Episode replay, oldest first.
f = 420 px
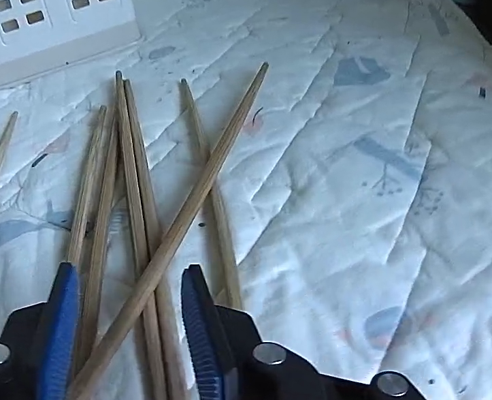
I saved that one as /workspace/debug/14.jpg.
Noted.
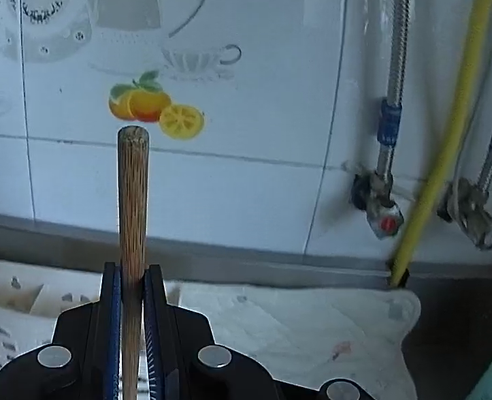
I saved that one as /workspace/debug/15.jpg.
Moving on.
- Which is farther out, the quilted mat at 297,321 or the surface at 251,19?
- The quilted mat at 297,321.
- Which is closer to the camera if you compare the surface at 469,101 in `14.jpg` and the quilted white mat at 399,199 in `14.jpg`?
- The quilted white mat at 399,199 in `14.jpg`.
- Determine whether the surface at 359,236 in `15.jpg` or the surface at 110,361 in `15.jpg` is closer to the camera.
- The surface at 110,361 in `15.jpg`.
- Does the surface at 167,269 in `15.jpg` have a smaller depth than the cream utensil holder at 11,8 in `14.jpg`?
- No.
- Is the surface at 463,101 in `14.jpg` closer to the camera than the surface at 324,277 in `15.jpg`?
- Yes.
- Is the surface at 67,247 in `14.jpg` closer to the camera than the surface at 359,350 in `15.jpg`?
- Yes.
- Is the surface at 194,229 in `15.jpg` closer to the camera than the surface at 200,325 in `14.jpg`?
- No.
